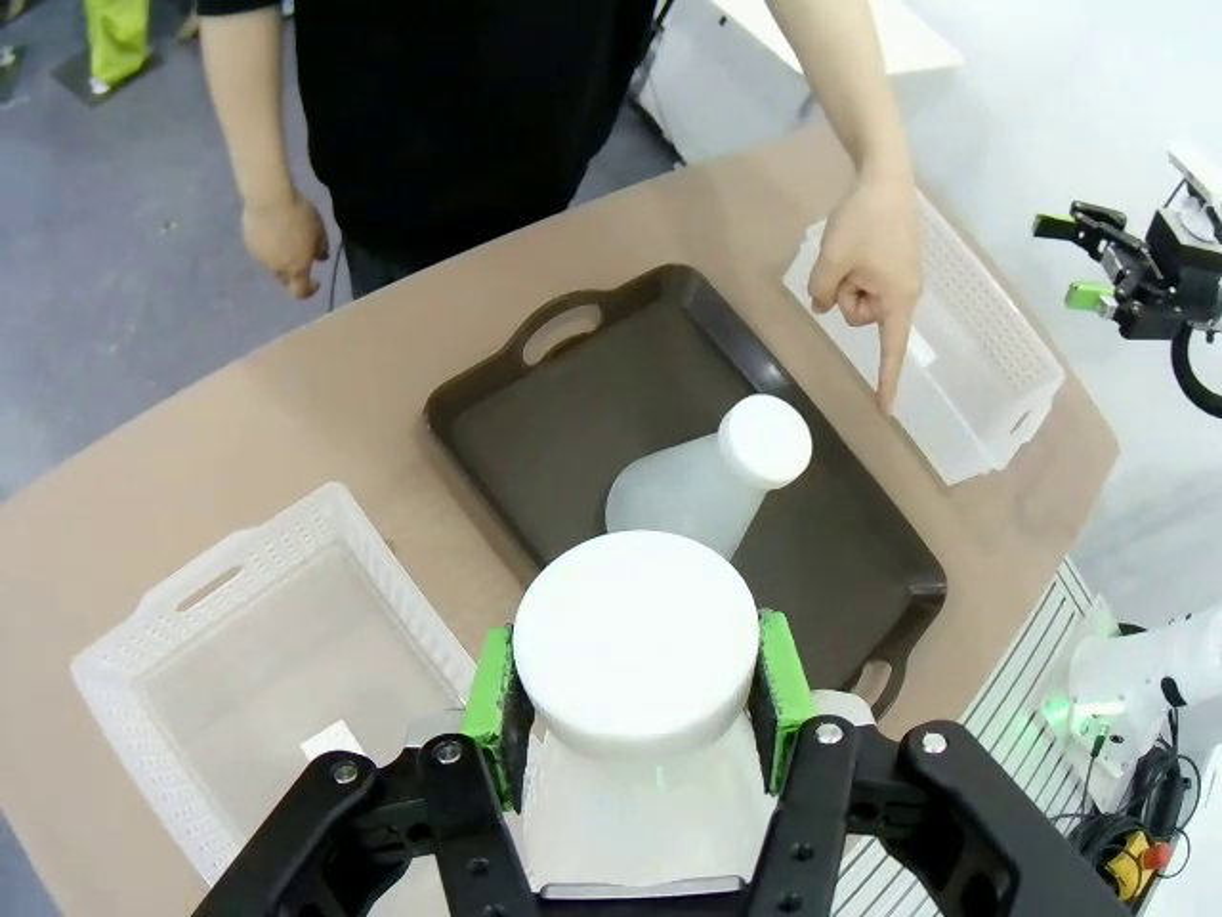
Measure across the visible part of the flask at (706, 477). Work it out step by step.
Physical size ≈ 7.3 cm
Edge pixels: (686, 442), (742, 540)
Apparent size = √((742 − 686)² + (540 − 442)²) = 113 px
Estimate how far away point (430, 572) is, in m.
0.469
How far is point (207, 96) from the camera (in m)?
1.457
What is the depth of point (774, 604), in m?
0.532
